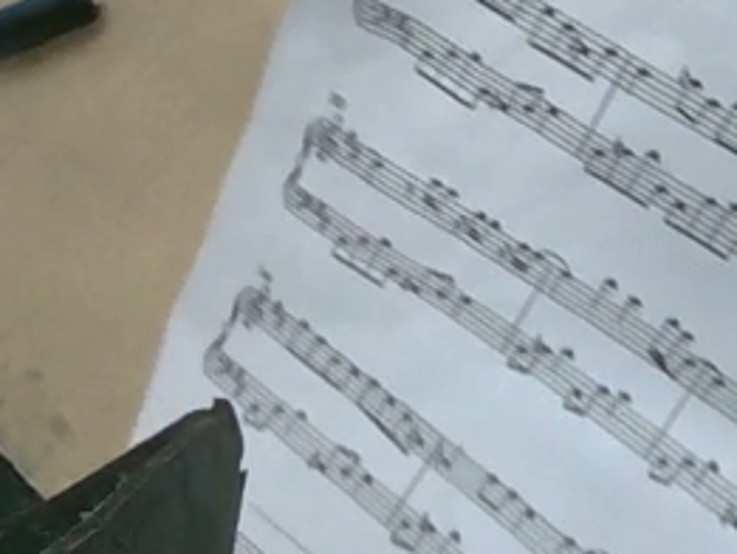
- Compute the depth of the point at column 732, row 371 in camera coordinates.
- Roughly 244 mm.
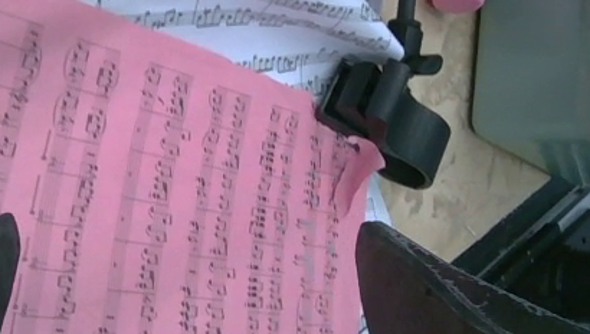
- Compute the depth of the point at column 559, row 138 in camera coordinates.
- Roughly 468 mm.
